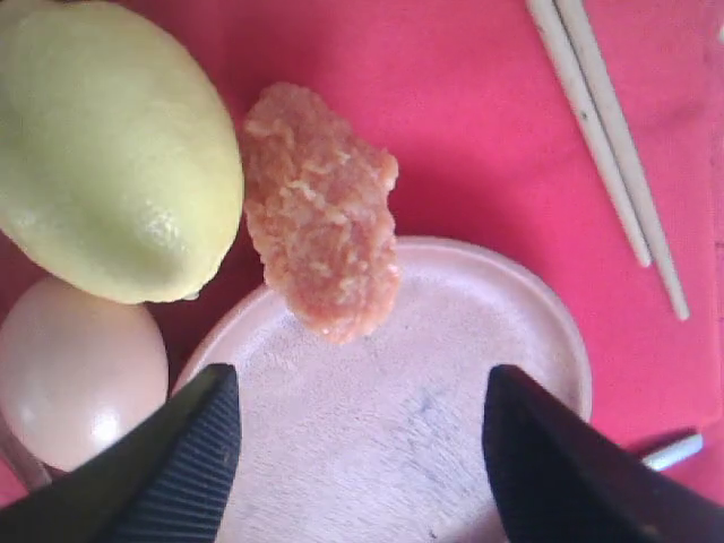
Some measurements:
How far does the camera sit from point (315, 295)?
13.5 centimeters
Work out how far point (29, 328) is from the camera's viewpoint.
13.6 centimeters
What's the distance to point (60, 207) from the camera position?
11.3 centimeters
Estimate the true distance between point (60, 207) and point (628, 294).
18.9 centimeters
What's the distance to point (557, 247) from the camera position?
19.7 centimeters
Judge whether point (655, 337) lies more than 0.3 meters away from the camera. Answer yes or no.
No
